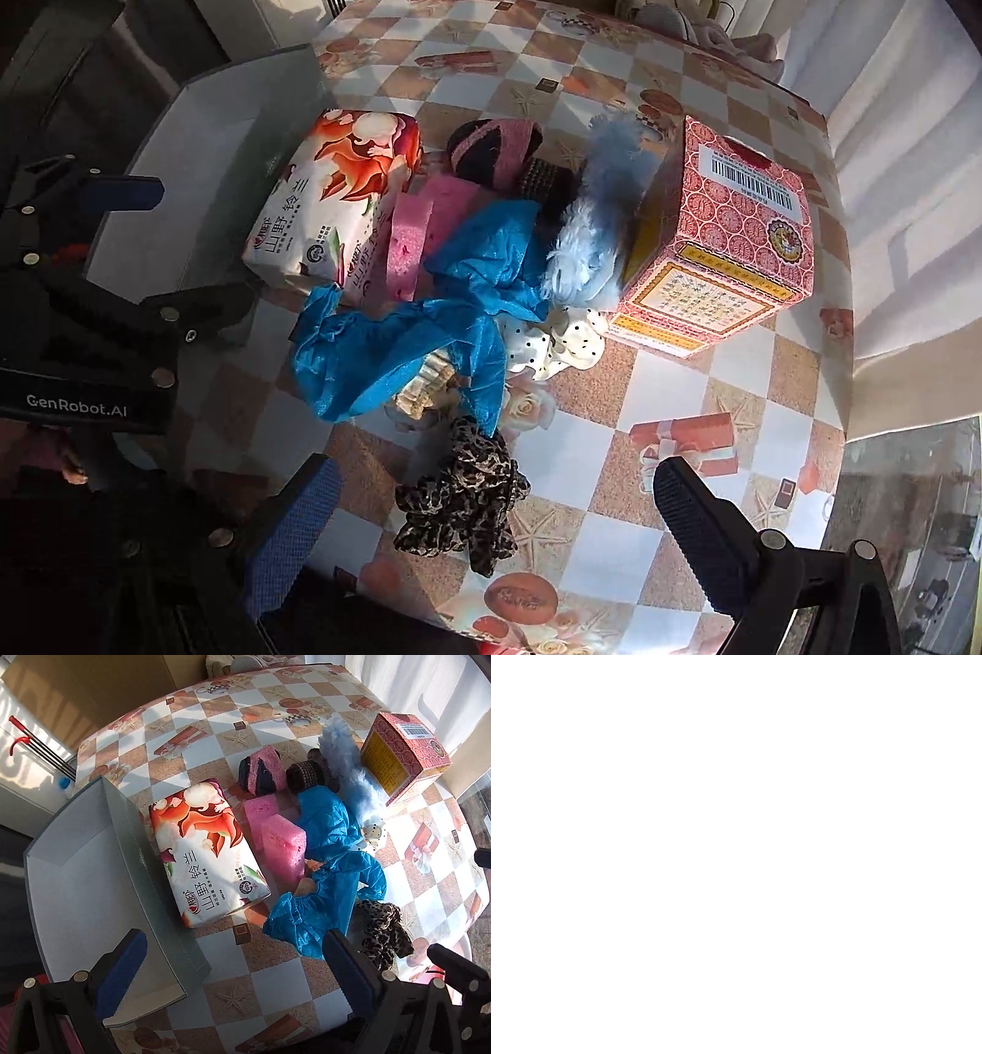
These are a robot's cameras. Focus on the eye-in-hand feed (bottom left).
Question: which is nearer, the point at <149, 780> or the checked cloth @ <273, 980>
Answer: The checked cloth @ <273, 980>.

Question: which is nearer, the open grey box @ <87, 876> or the leopard scrunchie @ <382, 931>
Answer: The leopard scrunchie.

Question: which is nearer, the point at <252, 890> or the point at <384, 867>
Answer: The point at <252, 890>.

Question: which is nearer, the point at <156, 970> or the point at <326, 890>
Answer: The point at <326, 890>.

Question: which is nearer, the flowered tissue pack @ <204, 855> or the point at <259, 910>
Answer: The flowered tissue pack @ <204, 855>.

